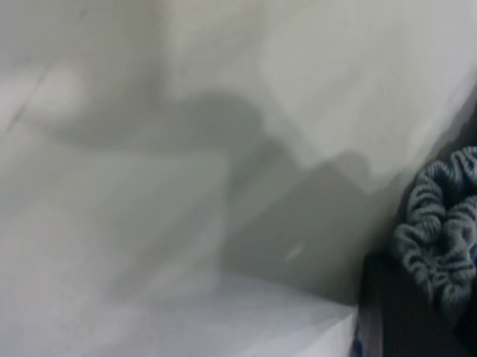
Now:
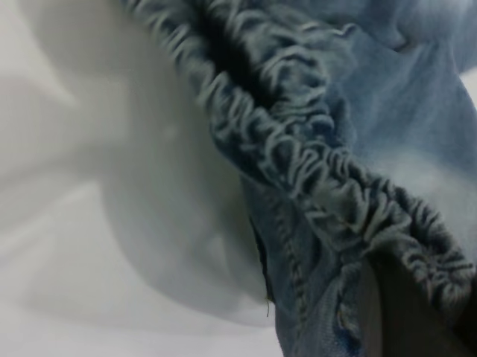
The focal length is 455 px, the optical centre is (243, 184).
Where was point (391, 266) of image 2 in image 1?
on the gripper
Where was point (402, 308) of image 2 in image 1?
on the gripper
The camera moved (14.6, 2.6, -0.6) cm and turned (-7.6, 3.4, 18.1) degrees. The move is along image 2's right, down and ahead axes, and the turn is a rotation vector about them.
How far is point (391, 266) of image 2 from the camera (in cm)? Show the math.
Same point in image 1: it moves with the camera, so can't triangulate
Depth ≈ 11.6 cm
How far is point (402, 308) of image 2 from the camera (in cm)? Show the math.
Same point in image 1: it moves with the camera, so can't triangulate
Depth ≈ 9.7 cm
